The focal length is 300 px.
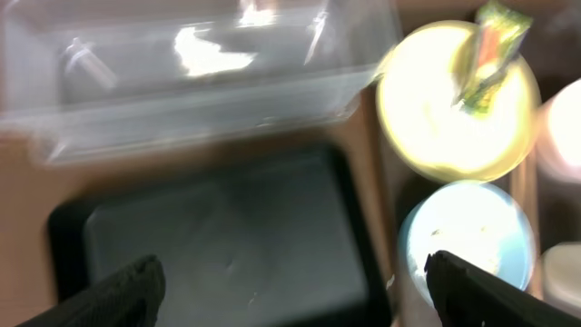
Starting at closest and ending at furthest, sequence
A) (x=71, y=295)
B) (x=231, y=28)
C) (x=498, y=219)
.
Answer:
(x=71, y=295) < (x=498, y=219) < (x=231, y=28)

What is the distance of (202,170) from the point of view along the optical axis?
0.909 feet

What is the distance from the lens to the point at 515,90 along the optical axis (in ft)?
1.116

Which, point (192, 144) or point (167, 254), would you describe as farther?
point (192, 144)

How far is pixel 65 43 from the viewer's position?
30.7 cm

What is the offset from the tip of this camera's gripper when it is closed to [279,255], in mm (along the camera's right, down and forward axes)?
(-13, 57, 198)

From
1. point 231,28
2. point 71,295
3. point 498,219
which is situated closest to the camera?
point 71,295

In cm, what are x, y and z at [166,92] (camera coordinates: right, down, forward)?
(-13.3, -7.6, 31.0)

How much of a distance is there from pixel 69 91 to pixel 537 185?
1.721 ft

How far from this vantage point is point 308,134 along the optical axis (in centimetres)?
32.0

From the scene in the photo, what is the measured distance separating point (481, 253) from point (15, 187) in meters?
0.468

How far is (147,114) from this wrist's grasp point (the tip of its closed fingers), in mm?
192

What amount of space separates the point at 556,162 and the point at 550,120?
45mm

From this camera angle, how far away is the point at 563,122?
1.069 ft

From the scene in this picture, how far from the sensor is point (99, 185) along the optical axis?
287mm

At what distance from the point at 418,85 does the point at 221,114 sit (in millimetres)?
227

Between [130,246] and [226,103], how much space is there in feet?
0.557

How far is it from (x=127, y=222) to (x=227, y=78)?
0.178 metres

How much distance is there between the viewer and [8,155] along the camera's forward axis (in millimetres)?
284

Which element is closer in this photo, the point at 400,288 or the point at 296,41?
the point at 400,288

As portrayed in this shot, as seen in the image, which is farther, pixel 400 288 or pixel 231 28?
pixel 231 28

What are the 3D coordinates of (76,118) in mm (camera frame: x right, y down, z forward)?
(-157, -33, 212)

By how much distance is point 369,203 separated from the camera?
0.314 meters

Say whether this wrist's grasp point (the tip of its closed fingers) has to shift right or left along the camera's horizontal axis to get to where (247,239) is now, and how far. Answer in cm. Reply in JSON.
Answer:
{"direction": "left", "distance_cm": 4.4}

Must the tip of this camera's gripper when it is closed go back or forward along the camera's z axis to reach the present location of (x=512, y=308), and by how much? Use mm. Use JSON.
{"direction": "back", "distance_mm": 35}

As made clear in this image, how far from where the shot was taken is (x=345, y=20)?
318 mm

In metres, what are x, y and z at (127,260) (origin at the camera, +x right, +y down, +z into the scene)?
(-0.156, 0.091, 0.277)
